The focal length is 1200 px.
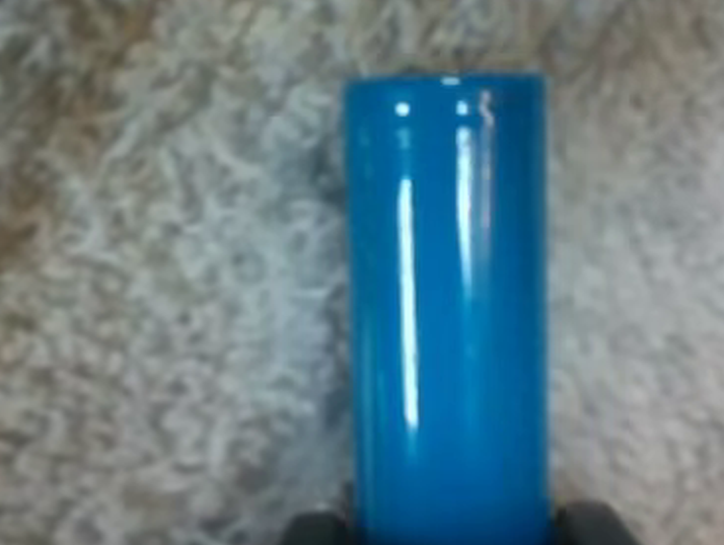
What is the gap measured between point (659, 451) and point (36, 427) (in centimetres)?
6.2

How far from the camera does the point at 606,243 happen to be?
119 mm

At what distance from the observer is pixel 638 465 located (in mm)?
123

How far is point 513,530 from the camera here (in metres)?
0.09

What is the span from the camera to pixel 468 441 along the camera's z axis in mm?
88

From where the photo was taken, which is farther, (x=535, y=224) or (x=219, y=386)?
(x=219, y=386)

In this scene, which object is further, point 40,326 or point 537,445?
point 40,326

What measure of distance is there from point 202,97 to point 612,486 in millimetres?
57

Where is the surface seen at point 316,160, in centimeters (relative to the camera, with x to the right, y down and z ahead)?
(-0.4, -1.1, 11.4)

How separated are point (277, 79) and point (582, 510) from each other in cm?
4.8

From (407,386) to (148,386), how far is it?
0.04 metres

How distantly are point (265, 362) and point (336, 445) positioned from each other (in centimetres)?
1.1

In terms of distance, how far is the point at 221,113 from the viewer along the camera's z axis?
11.2 cm

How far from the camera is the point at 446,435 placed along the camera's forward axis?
0.09m

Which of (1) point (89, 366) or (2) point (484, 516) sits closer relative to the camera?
(2) point (484, 516)

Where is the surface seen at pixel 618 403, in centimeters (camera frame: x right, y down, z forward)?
(2.6, 1.3, 12.2)

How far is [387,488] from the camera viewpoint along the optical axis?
0.298ft

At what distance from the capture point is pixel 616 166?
11.7cm

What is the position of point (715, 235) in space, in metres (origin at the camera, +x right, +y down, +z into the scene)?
(0.035, -0.004, 0.120)

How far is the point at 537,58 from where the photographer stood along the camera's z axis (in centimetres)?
11.5

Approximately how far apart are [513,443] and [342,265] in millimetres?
32
